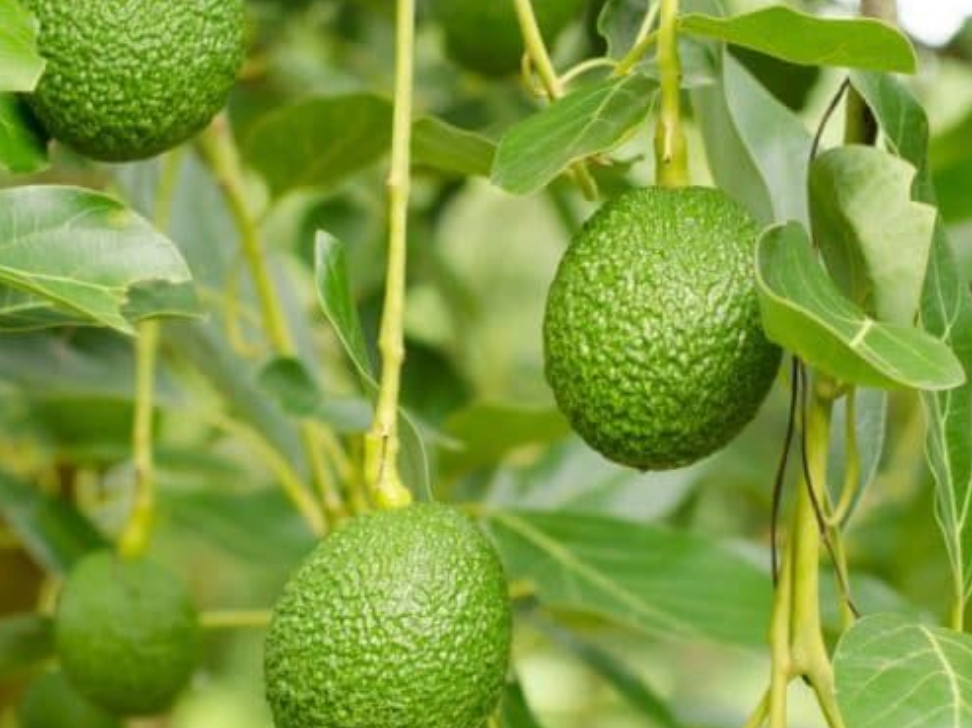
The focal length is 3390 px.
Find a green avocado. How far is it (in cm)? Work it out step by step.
Pixel: (659, 328)
Opposite edges: (645, 468), (673, 190)
Apparent size = sqrt((673 - 645)^2 + (468 - 190)^2) = 279 px
True size: about 8.9 cm
Distance = focal length * true size / apparent size = 3390 * 8.9 / 279 = 108.1 cm
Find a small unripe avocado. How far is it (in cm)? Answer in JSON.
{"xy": [389, 644], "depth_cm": 105.9}
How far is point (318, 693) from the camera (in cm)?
106.4
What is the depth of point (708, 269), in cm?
106.7
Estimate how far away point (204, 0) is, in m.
1.15
